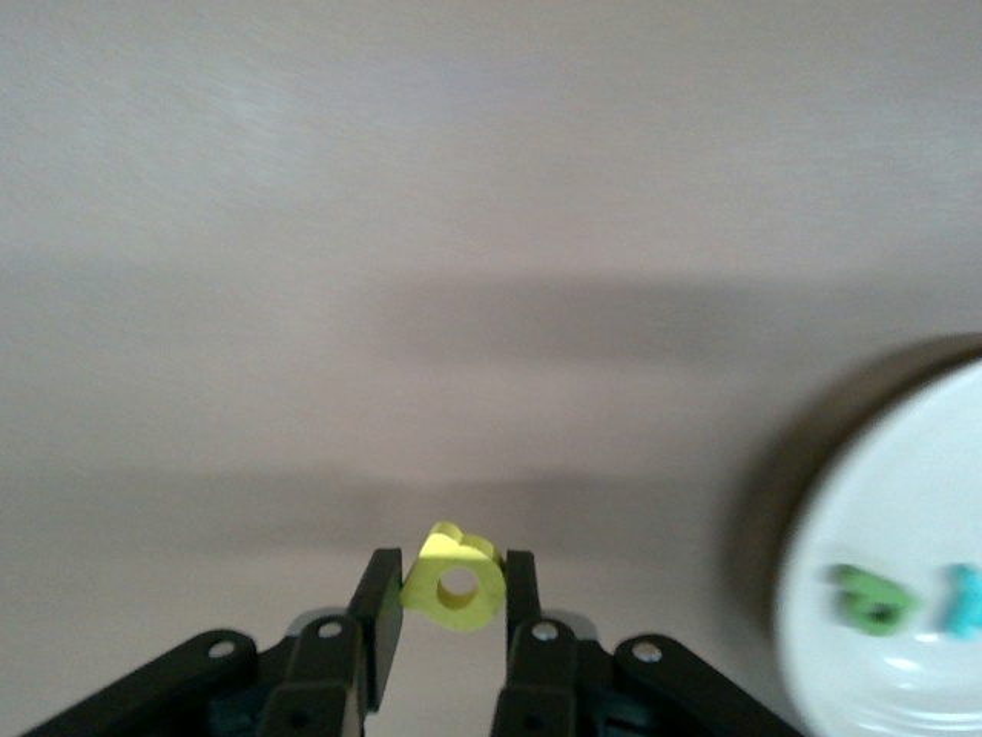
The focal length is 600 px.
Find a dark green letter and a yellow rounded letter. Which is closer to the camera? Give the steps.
Dark green letter: pixel (872, 602), depth ≈ 24.1 cm
Yellow rounded letter: pixel (456, 579), depth ≈ 15.7 cm
Compare the depths: 15.7 < 24.1
Answer: yellow rounded letter
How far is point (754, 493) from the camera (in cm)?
23.5
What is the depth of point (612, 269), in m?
0.213
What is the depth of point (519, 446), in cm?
22.8
